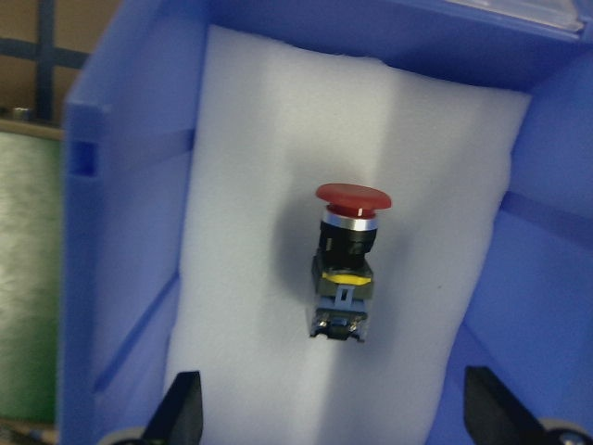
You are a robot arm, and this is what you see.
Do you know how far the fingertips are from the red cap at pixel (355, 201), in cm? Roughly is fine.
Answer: The straight-line distance between the gripper tips and the red cap at pixel (355, 201) is 9 cm.
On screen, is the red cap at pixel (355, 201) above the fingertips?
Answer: Yes.
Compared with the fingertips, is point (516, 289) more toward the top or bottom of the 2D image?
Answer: Point (516, 289) is closer to the top edge than the fingertips.
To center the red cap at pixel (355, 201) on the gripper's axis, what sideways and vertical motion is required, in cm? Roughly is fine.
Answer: In the gripper's own frame, pointing the fingers straight at the red cap at pixel (355, 201) calls for a shift of 2 cm to the right and 6 cm up.
